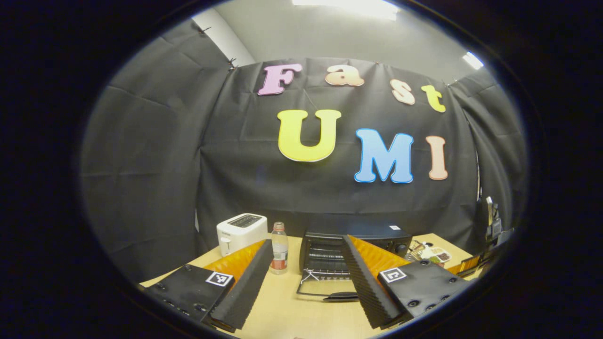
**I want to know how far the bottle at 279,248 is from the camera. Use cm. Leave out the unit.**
41.4

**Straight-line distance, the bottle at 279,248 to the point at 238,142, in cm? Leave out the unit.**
71.1

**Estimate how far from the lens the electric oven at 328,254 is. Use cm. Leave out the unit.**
46.2

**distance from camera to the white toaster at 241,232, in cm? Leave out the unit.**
44.4

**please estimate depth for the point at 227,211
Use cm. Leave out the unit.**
83.6

